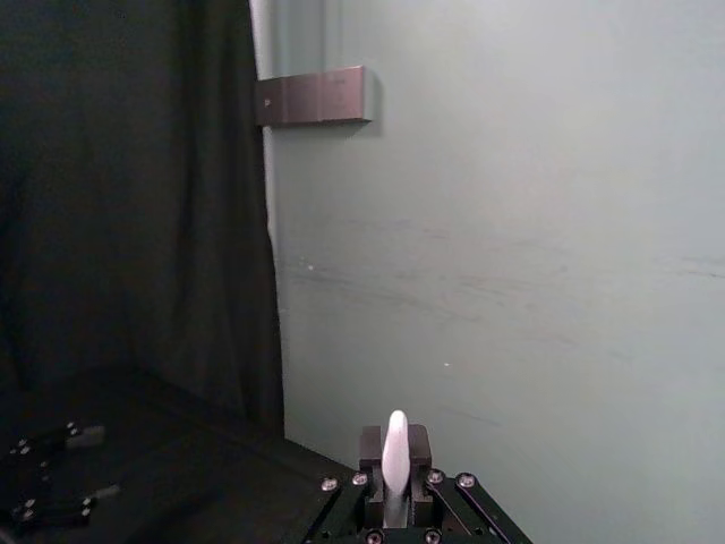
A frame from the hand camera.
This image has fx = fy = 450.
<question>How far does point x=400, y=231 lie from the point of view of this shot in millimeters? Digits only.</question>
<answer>832</answer>
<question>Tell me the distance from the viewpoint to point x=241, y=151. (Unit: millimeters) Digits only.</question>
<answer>919</answer>
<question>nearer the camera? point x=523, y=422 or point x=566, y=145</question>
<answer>point x=566, y=145</answer>
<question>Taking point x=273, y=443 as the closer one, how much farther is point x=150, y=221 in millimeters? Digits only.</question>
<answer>224</answer>
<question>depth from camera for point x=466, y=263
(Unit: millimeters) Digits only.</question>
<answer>775</answer>
